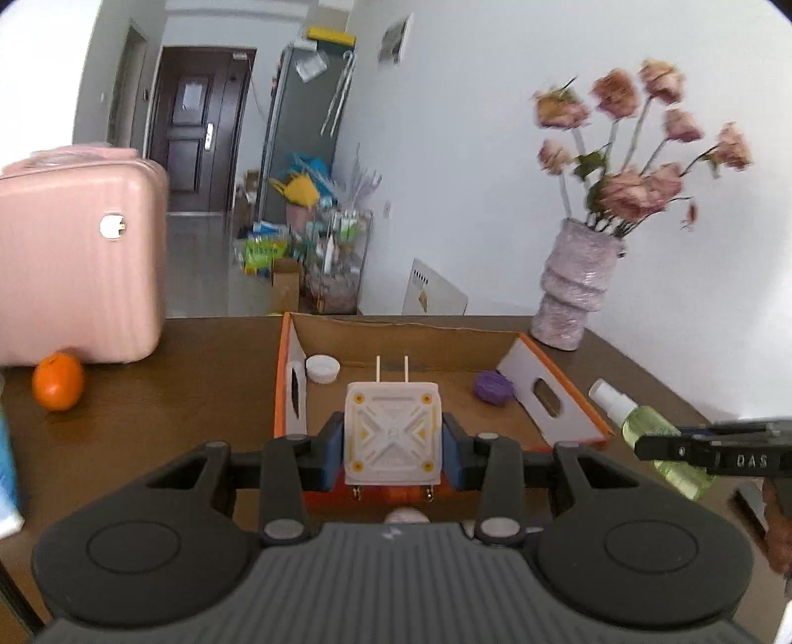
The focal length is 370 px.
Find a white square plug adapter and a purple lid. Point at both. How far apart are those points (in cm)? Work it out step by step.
White square plug adapter: pixel (391, 431), depth ≈ 13.2 cm
Purple lid: pixel (492, 388), depth ≈ 46.7 cm
Difference across the image ≈ 13.4 cm
Depth difference = 46.7 - 13.2 = 33.5 cm
Distance = √(difference across the image² + depth difference²) = √(13.4² + 33.5²) = 36.1 cm
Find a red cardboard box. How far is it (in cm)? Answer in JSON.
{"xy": [564, 397], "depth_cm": 41.3}
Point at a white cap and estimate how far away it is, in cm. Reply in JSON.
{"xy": [322, 369], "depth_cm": 43.8}
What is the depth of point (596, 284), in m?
0.605
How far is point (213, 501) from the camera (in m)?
0.068
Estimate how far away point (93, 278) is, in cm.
29.4
